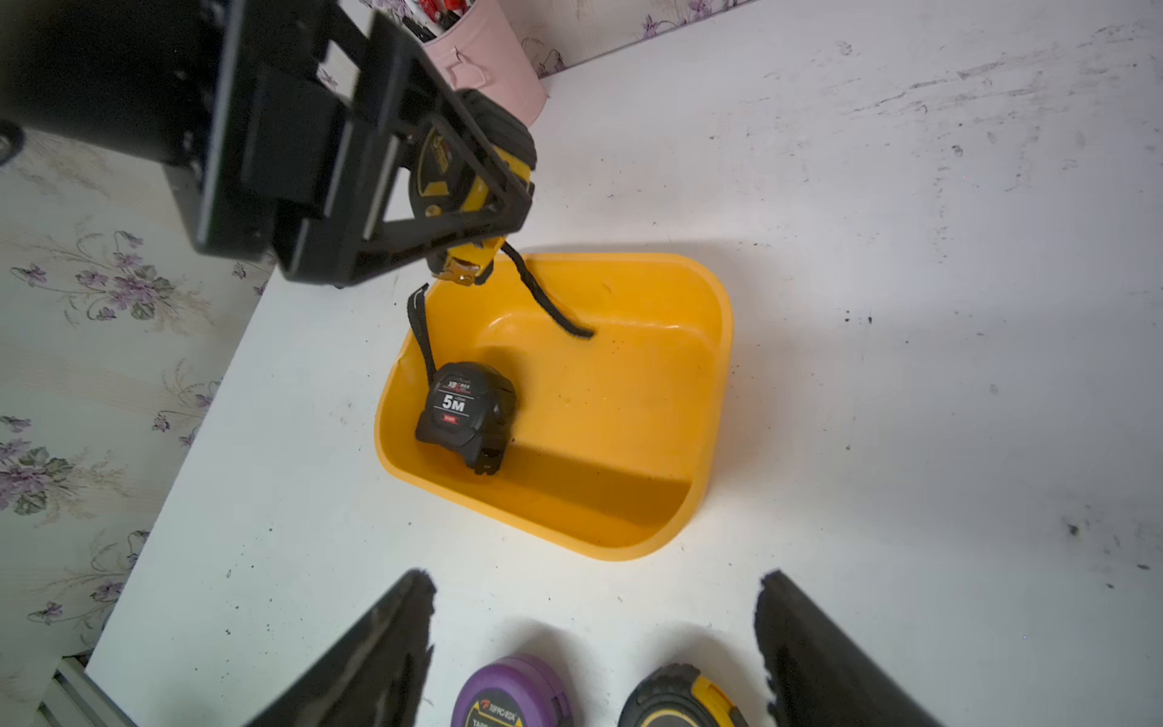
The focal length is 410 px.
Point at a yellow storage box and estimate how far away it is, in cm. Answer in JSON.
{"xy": [630, 408], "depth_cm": 28.7}
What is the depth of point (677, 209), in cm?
33.8
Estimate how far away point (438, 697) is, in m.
0.27
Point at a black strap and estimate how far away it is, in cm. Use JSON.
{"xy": [547, 303], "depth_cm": 31.8}
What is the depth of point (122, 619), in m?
0.46
